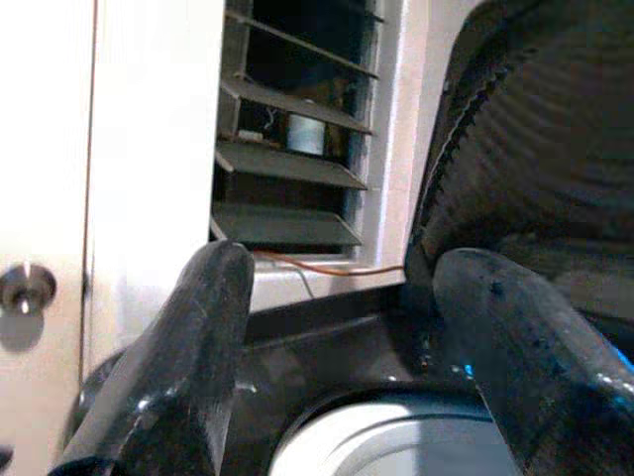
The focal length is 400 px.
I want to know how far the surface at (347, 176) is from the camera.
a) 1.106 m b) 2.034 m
a)

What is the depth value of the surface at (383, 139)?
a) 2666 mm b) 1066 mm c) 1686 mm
b)

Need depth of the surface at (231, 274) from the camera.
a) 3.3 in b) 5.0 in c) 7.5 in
a)

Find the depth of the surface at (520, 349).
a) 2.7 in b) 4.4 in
a)

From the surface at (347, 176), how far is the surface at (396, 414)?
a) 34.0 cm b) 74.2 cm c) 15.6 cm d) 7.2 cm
b)

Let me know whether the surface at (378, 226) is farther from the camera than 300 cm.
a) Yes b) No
b)

